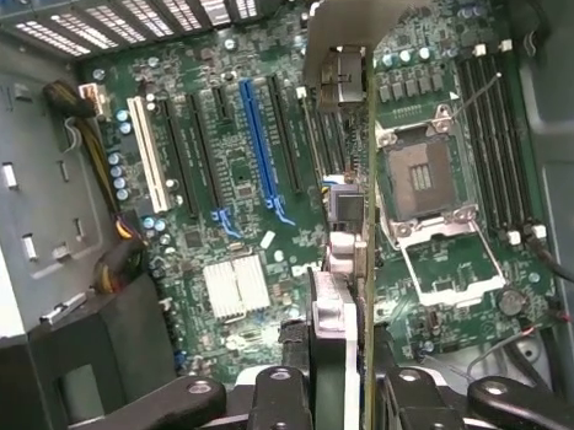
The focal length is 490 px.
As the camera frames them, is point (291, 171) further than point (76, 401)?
Yes

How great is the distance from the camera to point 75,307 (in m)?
0.284

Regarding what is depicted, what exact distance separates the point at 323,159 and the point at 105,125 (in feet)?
0.548

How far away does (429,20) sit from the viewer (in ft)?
1.170

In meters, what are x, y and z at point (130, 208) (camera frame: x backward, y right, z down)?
(-0.373, -0.118, -0.005)

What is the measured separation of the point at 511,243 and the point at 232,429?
0.320 metres

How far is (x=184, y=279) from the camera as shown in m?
0.380

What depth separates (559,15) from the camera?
0.977ft

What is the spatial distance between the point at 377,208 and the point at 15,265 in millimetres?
244

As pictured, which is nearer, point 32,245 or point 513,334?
point 32,245

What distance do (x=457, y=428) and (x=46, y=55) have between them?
334 millimetres

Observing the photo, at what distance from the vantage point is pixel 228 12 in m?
0.329

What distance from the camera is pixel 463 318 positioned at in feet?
1.259

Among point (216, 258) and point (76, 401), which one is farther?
point (216, 258)

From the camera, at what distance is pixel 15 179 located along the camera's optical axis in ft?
0.843

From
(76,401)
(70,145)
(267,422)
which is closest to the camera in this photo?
(267,422)

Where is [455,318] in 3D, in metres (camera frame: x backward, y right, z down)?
(-0.384, 0.134, 0.083)

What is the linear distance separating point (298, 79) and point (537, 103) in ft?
0.595

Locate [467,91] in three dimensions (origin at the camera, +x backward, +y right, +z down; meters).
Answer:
(-0.360, 0.138, -0.094)

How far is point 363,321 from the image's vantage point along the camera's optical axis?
0.133 meters

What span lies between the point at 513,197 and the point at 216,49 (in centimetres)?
25.5

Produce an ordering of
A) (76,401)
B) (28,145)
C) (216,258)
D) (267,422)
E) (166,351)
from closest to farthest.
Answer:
(267,422)
(76,401)
(28,145)
(166,351)
(216,258)

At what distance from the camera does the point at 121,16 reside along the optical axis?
11.39 inches
